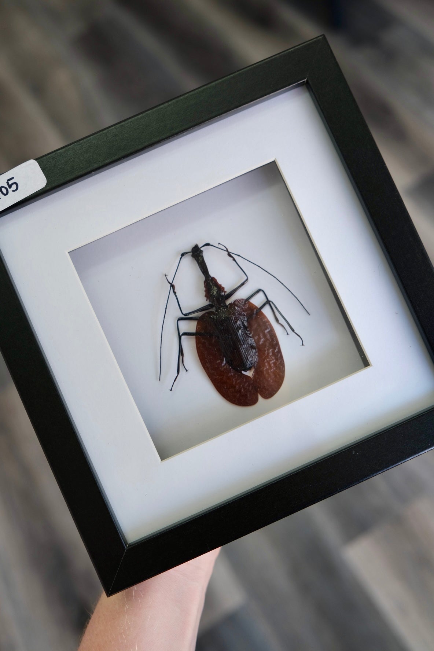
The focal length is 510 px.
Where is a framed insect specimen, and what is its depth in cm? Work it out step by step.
Position in the image: (233, 337)
Endpoints: (192, 247), (263, 397)
Span in the image = √((263 − 192)² + (397 − 247)²) = 166 px
Physical span ≈ 7.5 cm
Depth = focal length × physical span ÷ span in the image = 510 × 7.5 ÷ 166 = 23.0 cm
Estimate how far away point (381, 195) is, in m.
0.205
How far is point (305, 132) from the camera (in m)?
0.208
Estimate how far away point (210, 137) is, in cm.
20.8
